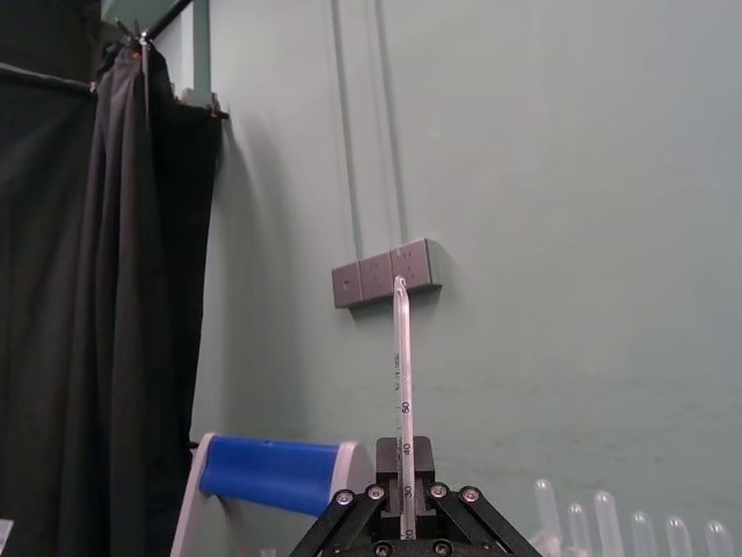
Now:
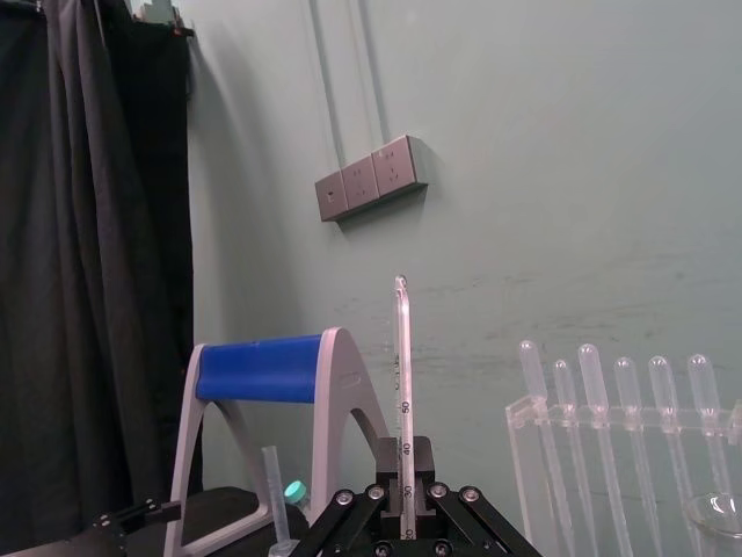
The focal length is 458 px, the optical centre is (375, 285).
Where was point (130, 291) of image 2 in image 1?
[139, 362]
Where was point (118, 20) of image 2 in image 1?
[163, 102]
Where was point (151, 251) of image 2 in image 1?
[165, 322]
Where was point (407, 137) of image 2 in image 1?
[425, 240]
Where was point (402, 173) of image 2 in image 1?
[419, 273]
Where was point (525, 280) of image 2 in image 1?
[534, 390]
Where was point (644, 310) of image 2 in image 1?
[651, 435]
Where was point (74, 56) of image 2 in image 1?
[119, 135]
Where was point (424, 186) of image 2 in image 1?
[439, 287]
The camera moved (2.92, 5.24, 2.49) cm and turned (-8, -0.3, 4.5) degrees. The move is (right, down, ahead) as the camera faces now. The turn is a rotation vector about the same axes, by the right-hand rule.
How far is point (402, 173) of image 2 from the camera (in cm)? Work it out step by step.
Match in image 1: (419, 273)
Lens distortion: small
Corrected for the turn = (419, 273) rotated by (8, 0.3, -4.5) degrees = (418, 205)
Parallax in y = 205 - 173 = 32 px
Pixels from centre = 205 - 285 = -80 px
Depth = (focal length · move down - pixels from centre · move ahead) / parallax = (458 · 5.24 - (-80) · 2.49) / 32 = (2399.92 - (-199.2)) / 32 = 2599.12 / 32 = 81.2 cm
